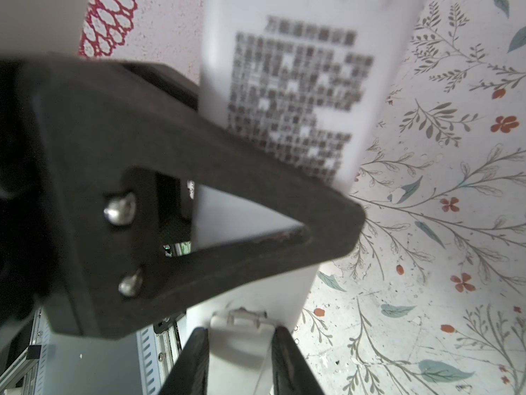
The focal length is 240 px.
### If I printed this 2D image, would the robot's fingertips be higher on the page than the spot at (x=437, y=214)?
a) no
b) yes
a) no

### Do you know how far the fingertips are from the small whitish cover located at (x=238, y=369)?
1.5 cm

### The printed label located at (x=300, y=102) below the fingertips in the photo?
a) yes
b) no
b) no

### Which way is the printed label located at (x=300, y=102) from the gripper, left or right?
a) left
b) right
b) right

